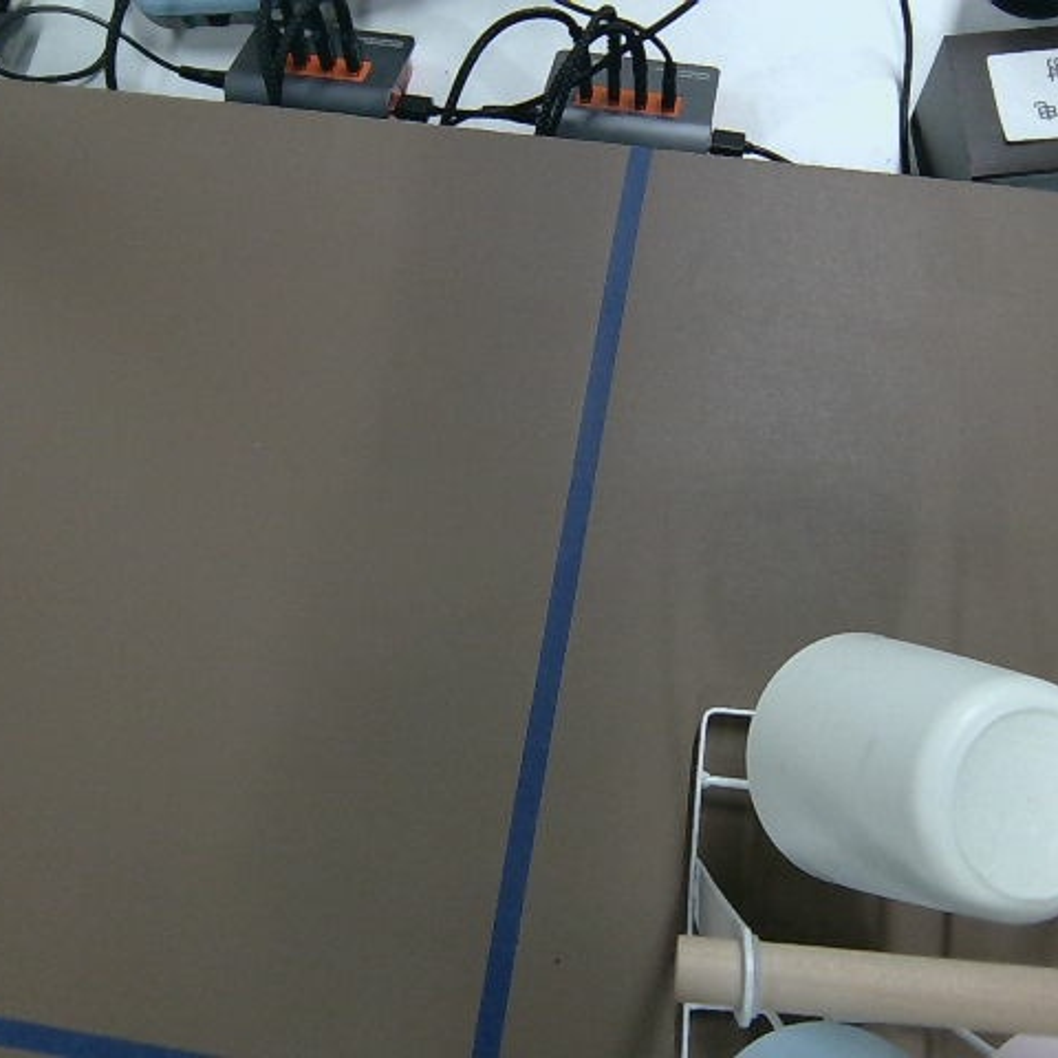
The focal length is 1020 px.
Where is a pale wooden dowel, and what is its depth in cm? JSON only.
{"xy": [821, 981], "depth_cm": 21.3}
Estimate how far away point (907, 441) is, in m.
0.421
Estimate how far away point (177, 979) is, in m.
0.380
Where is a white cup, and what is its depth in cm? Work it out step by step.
Position in the image: (924, 776)
Edges: (906, 899), (966, 660)
Span in the image = sqrt((966 - 906)^2 + (899 - 660)^2) = 246 px
Real span ≈ 6.0 cm
Depth = focal length * real span / span in the image = 1020 * 6.0 / 246 = 24.9 cm
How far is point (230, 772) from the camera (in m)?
0.398
